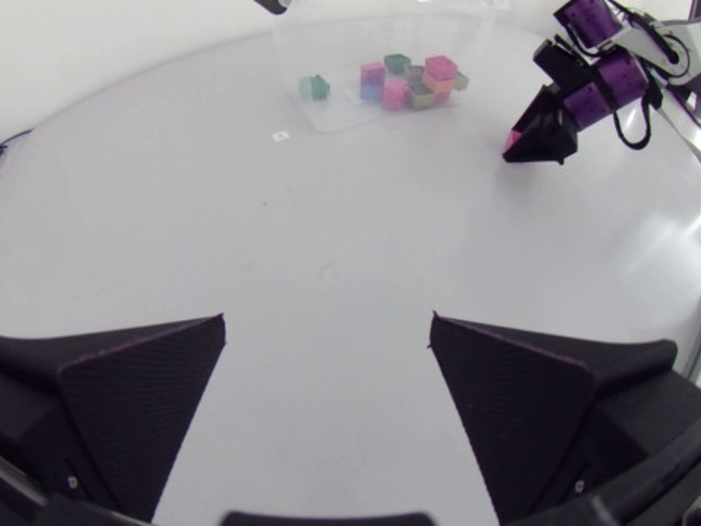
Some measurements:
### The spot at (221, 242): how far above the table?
0.0 centimeters

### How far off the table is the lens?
24.1 centimeters

